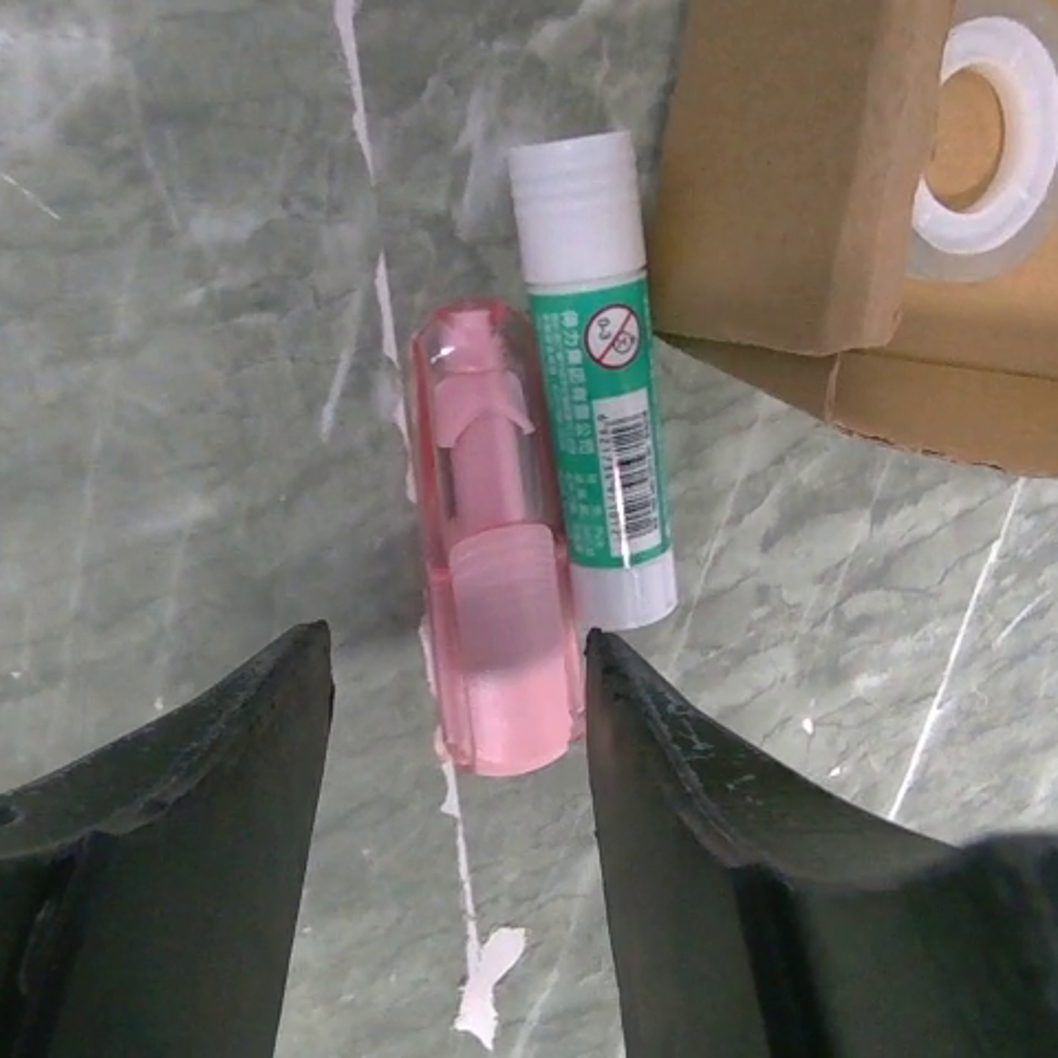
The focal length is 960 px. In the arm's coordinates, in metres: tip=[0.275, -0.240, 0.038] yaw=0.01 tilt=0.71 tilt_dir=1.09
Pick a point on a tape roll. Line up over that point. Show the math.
Tape roll: at (1001, 221)
Going straight down, the gripper lands at: (412, 597)
Gap right in the picture ≈ 0.111 m
Gap up in the picture ≈ 0.067 m
Picture right, in the arm's axes = (cos(yaw), sin(yaw)) = (cos(0.01), sin(0.01)) = (1.000, 0.010)
Picture up, in the arm's axes = (-sin(yaw), cos(yaw)) = (-0.010, 1.000)
Move = gap right × picture right + gap up × picture up = 0.111 × (1.000, 0.010) + 0.067 × (-0.010, 1.000) = (0.110, 0.068) m
Target = tip + move = (0.275, -0.240) + (0.110, 0.068) = (0.385, -0.172) m
Distance to move = √(0.110² + 0.068²) = 0.129 m
Lined up already (within 0.02 m)? 0.129 ≥ 0.02, so no
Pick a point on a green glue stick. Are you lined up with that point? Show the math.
Green glue stick: at (571, 175)
Going straight down, the gripper lands at: (412, 597)
Gap right in the picture ≈ 0.020 m
Gap up in the picture ≈ 0.071 m
Picture right, in the arm's axes = (cos(yaw), sin(yaw)) = (cos(0.01), sin(0.01)) = (1.000, 0.010)
Picture up, in the arm's axes = (-sin(yaw), cos(yaw)) = (-0.010, 1.000)
Move = gap right × picture right + gap up × picture up = 0.020 × (1.000, 0.010) + 0.071 × (-0.010, 1.000) = (0.019, 0.071) m
Target = tip + move = (0.275, -0.240) + (0.019, 0.071) = (0.294, -0.169) m
Distance to move = √(0.019² + 0.071²) = 0.073 m
Lined up (within 0.02 m)? 0.073 ≥ 0.02, so no
